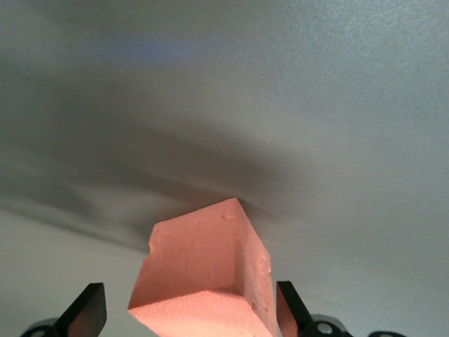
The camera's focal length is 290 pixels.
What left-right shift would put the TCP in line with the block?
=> 0.3 in to the right
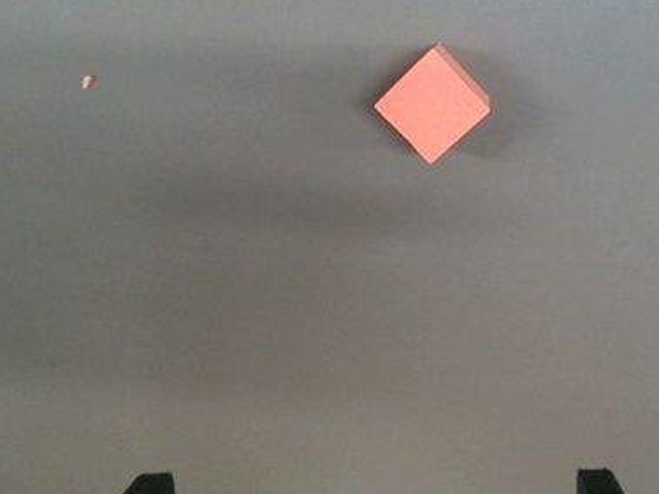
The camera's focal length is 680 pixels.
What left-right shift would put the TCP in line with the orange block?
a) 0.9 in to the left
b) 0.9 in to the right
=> b)
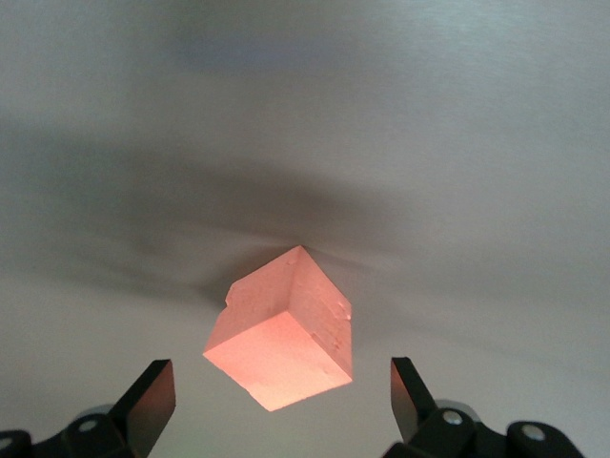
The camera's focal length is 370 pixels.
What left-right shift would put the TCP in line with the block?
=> 0.1 in to the left
